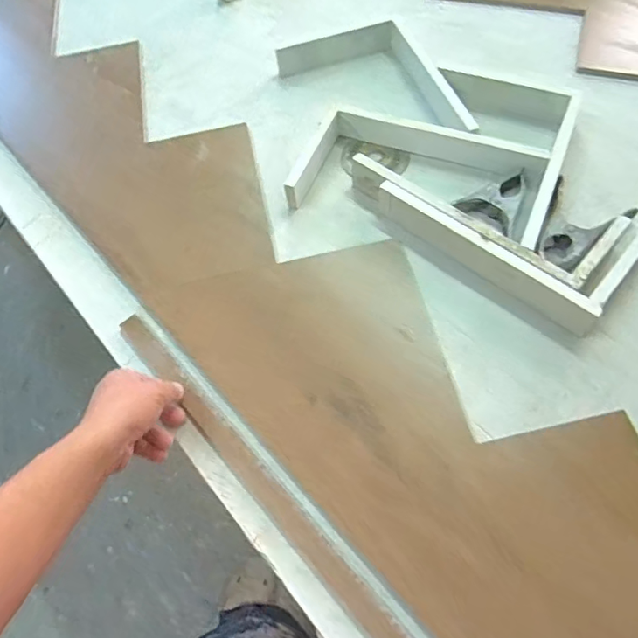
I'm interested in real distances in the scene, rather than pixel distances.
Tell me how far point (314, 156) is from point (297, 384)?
321 mm

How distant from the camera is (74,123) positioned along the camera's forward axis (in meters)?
0.831

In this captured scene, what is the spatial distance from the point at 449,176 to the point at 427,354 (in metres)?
0.296

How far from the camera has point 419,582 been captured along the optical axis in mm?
478

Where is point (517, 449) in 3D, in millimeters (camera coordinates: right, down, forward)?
(205, 134, 517)

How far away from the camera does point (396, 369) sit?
575 mm

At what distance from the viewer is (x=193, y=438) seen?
1.824 feet

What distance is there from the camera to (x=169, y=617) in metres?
1.275

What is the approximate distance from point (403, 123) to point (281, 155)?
187 millimetres

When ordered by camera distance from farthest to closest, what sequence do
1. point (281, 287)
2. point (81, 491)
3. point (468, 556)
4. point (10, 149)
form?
point (10, 149)
point (281, 287)
point (468, 556)
point (81, 491)

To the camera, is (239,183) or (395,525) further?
(239,183)

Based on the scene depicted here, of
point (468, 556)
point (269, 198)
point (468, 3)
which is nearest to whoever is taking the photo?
point (468, 556)

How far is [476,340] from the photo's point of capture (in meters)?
0.591

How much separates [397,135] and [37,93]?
63.8 cm

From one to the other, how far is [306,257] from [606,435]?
39.7 centimetres

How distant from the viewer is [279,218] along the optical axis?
0.699m

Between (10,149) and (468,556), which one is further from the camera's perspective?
(10,149)

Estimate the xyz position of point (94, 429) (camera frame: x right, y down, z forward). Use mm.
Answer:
(-196, 96, 439)

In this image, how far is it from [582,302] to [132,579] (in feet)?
4.265

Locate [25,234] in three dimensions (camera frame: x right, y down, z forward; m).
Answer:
(-0.421, -0.121, 0.722)

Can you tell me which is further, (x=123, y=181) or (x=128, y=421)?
(x=123, y=181)

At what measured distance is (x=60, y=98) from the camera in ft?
2.841

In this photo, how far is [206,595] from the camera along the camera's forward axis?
128.3cm
